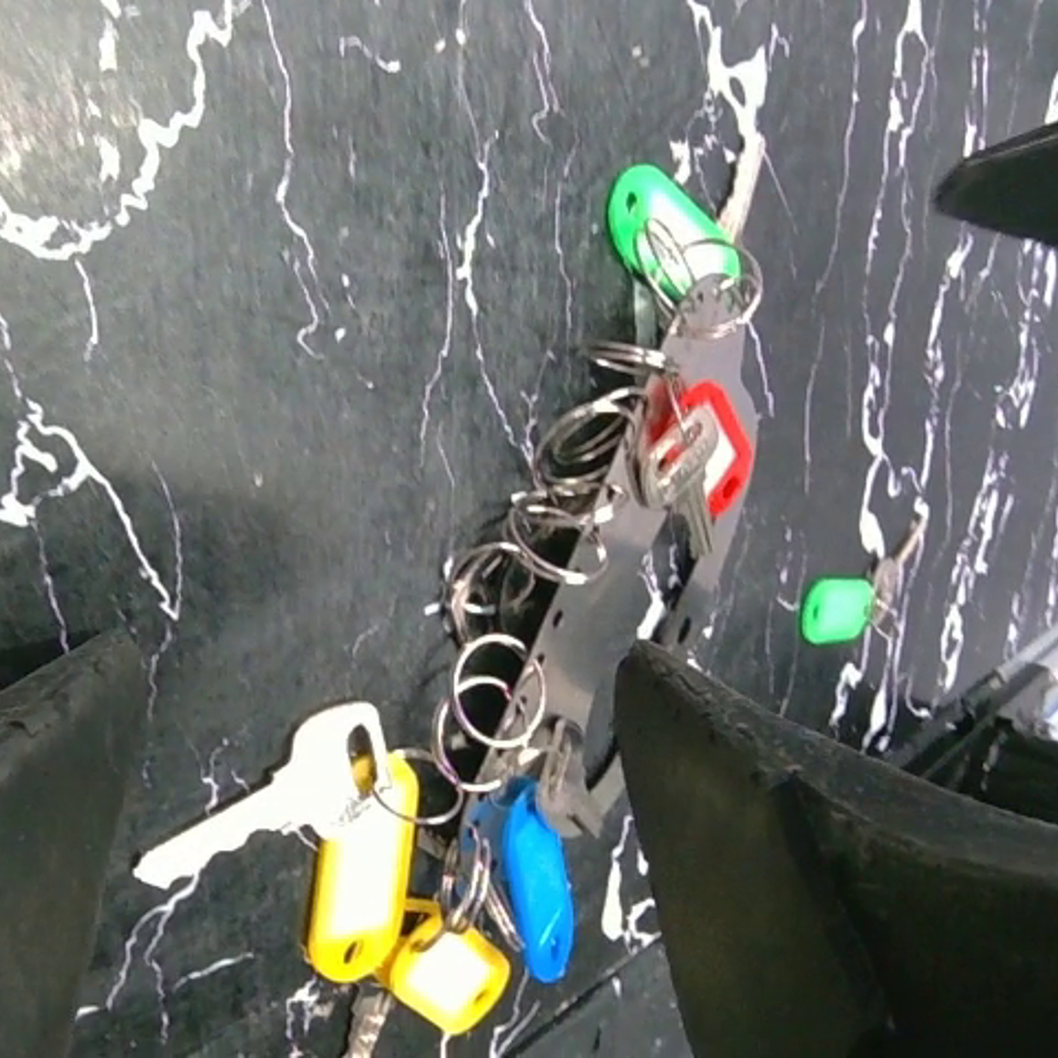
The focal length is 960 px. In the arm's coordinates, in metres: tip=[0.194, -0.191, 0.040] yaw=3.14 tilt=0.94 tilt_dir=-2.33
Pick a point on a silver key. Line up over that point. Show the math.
Silver key: pixel (311, 794)
Spot straight below the gripper: (269, 611)
Gap right in the image ≈ 0.007 m
Gap up in the image ≈ -0.039 m
Image right, in the arm's axes = (cos(yaw), sin(yaw)) = (cos(3.14), sin(3.14)) = (-1.000, 0.002)
Image up, in the arm's axes = (-sin(yaw), cos(yaw)) = (-0.002, -1.000)
Move = gap right × image right + gap up × image up = 0.007 × (-1.000, 0.002) + (-0.039) × (-0.002, -1.000) = (-0.007, 0.039) m
Target = tip + move = (0.194, -0.191) + (-0.007, 0.039) = (0.187, -0.152) m
Distance to move = √((-0.007)² + 0.039²) = 0.040 m
Lined up already (within 0.02 m)? 0.040 ≥ 0.02, so no
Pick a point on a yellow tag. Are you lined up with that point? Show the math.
Yellow tag: pixel (448, 970)
Spot straight below the gripper: (269, 611)
Gap right in the image ≈ 0.041 m
Gap up in the image ≈ -0.094 m
Image right, in the arm's axes = (cos(yaw), sin(yaw)) = (cos(3.14), sin(3.14)) = (-1.000, 0.002)
Image up, in the arm's axes = (-sin(yaw), cos(yaw)) = (-0.002, -1.000)
Move = gap right × image right + gap up × image up = 0.041 × (-1.000, 0.002) + (-0.094) × (-0.002, -1.000) = (-0.041, 0.094) m
Target = tip + move = (0.194, -0.191) + (-0.041, 0.094) = (0.153, -0.097) m
Distance to move = √((-0.041)² + 0.094²) = 0.103 m
Lined up (within 0.02 m)? 0.103 ≥ 0.02, so no
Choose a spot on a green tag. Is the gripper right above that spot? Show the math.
Green tag: pixel (649, 199)
Spot straight below the gripper: (269, 611)
Gap right in the image ≈ 0.103 m
Gap up in the image ≈ 0.074 m
Image right, in the arm's axes = (cos(yaw), sin(yaw)) = (cos(3.14), sin(3.14)) = (-1.000, 0.002)
Image up, in the arm's axes = (-sin(yaw), cos(yaw)) = (-0.002, -1.000)
Move = gap right × image right + gap up × image up = 0.103 × (-1.000, 0.002) + 0.074 × (-0.002, -1.000) = (-0.103, -0.074) m
Target = tip + move = (0.194, -0.191) + (-0.103, -0.074) = (0.091, -0.265) m
Distance to move = √((-0.103)² + (-0.074)²) = 0.127 m
Lined up (within 0.02 m)? 0.127 ≥ 0.02, so no
